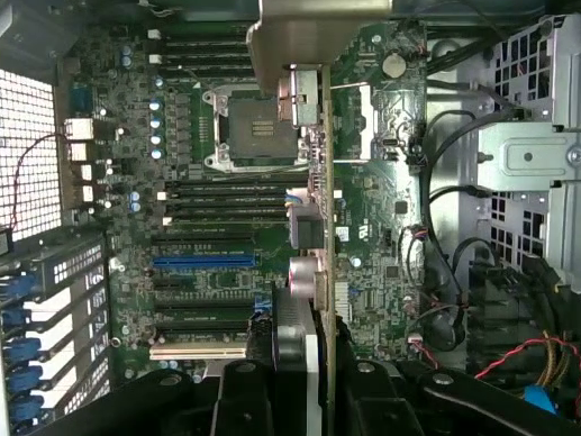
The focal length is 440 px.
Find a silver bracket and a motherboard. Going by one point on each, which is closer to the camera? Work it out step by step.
Silver bracket: at (525, 155), depth ≈ 30.7 cm
Motherboard: at (201, 183), depth ≈ 38.6 cm
Compare the depths: 30.7 < 38.6
Closer: silver bracket
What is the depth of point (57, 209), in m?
0.35
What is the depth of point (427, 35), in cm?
38.1
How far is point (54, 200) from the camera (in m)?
0.34
